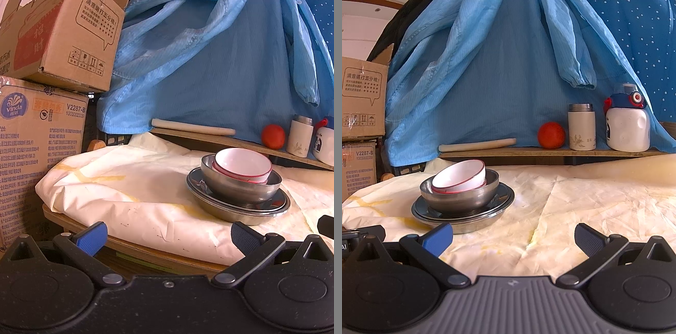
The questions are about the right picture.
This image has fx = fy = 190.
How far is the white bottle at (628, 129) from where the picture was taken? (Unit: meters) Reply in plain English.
From the lens, the white bottle at (628, 129) is about 0.345 meters away.
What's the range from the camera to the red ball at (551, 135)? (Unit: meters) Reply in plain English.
The distance between the lens and the red ball at (551, 135) is 0.443 meters.
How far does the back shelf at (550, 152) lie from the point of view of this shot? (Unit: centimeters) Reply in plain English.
The distance between the lens and the back shelf at (550, 152) is 44.6 centimeters.
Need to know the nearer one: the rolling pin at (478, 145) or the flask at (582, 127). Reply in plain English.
Between the rolling pin at (478, 145) and the flask at (582, 127), the one more in the foreground is the flask.
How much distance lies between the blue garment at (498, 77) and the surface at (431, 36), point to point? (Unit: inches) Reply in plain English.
The direct distance between the blue garment at (498, 77) and the surface at (431, 36) works out to 9.3 inches.
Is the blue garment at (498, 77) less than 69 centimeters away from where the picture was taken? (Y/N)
Y.
